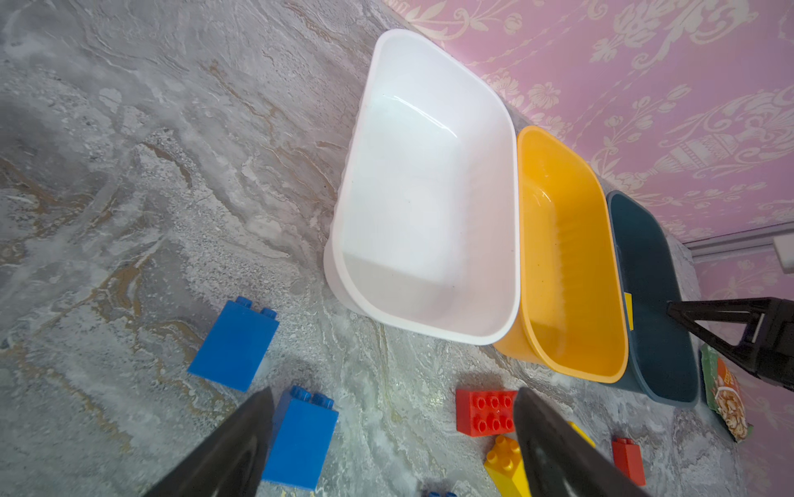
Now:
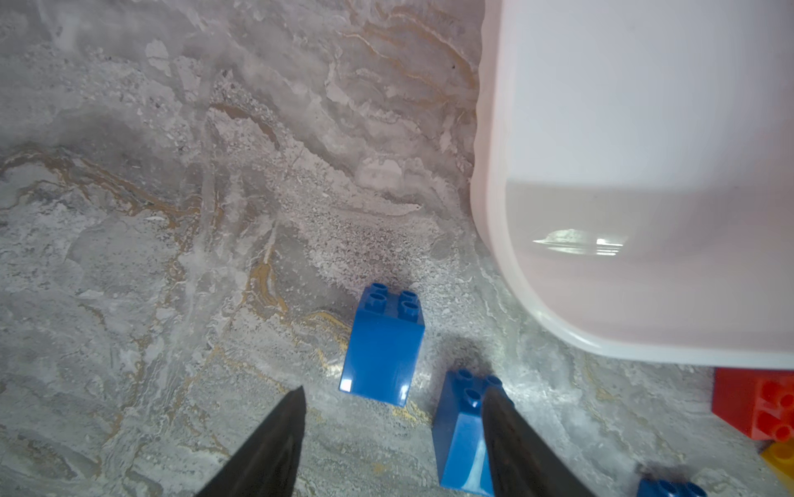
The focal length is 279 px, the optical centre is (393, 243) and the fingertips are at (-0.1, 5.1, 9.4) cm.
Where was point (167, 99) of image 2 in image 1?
[102, 123]
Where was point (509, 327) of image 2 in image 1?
[337, 354]
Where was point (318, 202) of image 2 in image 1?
[210, 232]
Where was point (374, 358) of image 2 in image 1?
[231, 343]
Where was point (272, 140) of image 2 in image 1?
[187, 181]
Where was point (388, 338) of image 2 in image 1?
[246, 331]
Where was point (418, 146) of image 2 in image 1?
[296, 219]
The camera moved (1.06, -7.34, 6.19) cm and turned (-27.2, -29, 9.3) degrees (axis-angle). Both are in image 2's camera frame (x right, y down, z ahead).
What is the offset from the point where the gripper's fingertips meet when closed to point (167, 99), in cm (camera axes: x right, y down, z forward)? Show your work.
Match in image 1: (102, 123)
Lens distortion: small
Without the rotation = (102, 123) rotated by (27.2, 29, -9.3) degrees = (247, 40)
Shift in x = 247 - 167 = 80 px
Pixels from centre = 247 - 393 = -146 px
Depth = (focal length · move right - pixels from centre · move ahead) / shift = (279 · 1.06 - (-146) · 6.19) / 80 = (295.74 - (-903.74)) / 80 = 1199.48 / 80 = 15.0 cm
Right of the camera ≈ -12.2 cm
Down from the camera ≈ -7.3 cm
Offset = (right, down, depth) - fingertips = (-12.2, -7.3, 15.0) - (-0.1, 5.1, 9.4) = (-12.1, -12.4, 5.6) cm
Between the fingers? no
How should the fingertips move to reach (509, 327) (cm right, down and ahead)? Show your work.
Match in image 1: (337, 354)
Lens distortion: small
Without the rotation = (337, 354) rotated by (27.2, 29, -9.3) degrees = (490, 211)
Shift in y = 211 - 327 = -116 px
Pixels from centre = 211 - 243 = -32 px
Depth = (focal length · move down - pixels from centre · move ahead) / shift = (279 · (-7.34) - (-32) · 6.19) / (-116) = (-2047.86 - (-198.08)) / (-116) = -1849.78 / (-116) = 15.9 cm
Right of the camera ≈ 6.6 cm
Down from the camera ≈ 4.5 cm
Offset = (right, down, depth) - fingertips = (6.6, 4.5, 15.9) - (-0.1, 5.1, 9.4) = (6.7, -0.6, 6.5) cm
Between the fingers? no
